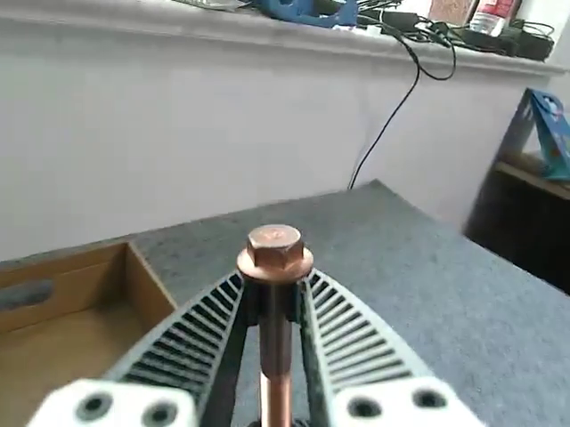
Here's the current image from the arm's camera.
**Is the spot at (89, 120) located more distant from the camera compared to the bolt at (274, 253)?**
yes

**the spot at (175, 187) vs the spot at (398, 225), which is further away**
the spot at (398, 225)

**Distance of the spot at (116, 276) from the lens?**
15.0 in

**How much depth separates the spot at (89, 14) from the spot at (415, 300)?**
5.1 in

